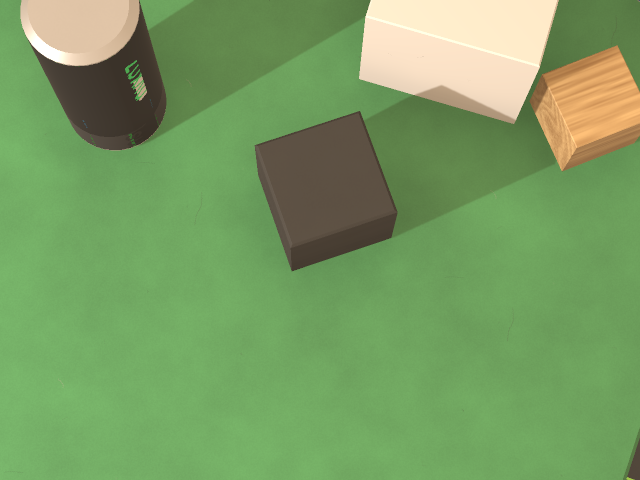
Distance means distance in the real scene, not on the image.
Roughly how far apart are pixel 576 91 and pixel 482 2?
74mm

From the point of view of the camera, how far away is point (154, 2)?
0.768 meters

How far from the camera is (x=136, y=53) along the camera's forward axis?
0.645 metres

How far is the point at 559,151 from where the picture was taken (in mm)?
738

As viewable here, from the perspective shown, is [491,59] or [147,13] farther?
[147,13]

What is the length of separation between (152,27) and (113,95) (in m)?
0.110

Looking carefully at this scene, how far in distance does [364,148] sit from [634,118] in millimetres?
139

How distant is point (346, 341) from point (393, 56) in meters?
0.147

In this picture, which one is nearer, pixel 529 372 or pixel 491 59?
pixel 491 59

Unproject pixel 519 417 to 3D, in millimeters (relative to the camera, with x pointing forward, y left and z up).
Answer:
(717, -101, -90)

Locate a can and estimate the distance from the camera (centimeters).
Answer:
(99, 67), 62.8 centimeters

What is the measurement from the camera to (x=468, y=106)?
748 mm

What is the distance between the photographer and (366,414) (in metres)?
0.716

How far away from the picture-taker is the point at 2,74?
758 millimetres

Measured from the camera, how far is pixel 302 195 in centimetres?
68.6

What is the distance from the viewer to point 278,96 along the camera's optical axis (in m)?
0.756

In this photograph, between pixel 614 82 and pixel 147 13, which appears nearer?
pixel 614 82

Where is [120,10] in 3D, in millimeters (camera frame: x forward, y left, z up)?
(624, 88, 102)
